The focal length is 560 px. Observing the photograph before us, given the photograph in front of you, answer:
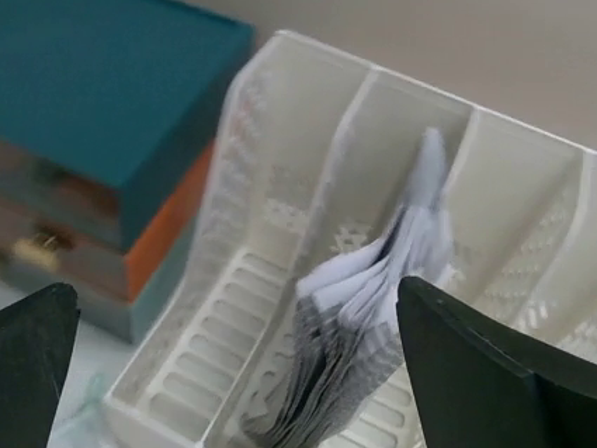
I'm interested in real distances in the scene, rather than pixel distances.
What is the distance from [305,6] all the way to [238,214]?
0.681ft

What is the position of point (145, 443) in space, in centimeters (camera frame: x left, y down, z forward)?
(12.2, 17.4, 43.2)

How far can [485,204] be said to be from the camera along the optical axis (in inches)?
17.69

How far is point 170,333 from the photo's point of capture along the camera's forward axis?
493 millimetres

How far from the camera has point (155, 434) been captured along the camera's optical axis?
0.406 m

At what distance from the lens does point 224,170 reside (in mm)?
432

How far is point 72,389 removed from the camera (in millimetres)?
490

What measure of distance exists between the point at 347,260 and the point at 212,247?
0.214 meters

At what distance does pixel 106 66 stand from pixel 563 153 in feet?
1.132

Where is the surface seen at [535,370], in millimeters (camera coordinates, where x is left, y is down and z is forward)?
(-36, 22, 86)

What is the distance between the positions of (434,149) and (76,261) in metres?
0.289

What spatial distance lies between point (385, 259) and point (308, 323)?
0.057 m

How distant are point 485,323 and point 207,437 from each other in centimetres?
41.3

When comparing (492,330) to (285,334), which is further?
(285,334)

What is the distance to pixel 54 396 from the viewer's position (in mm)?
127

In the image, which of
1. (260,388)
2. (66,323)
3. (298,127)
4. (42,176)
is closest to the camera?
(66,323)

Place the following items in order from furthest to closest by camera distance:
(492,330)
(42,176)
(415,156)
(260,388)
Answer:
(260,388) → (415,156) → (42,176) → (492,330)

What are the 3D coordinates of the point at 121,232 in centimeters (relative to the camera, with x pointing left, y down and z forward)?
(12.5, 0.6, 38.2)

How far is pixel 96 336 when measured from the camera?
1.726ft

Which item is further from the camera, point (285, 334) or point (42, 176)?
point (285, 334)

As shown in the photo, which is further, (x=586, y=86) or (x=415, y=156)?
(x=586, y=86)

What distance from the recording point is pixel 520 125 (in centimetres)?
39.3

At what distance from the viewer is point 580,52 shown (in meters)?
0.473
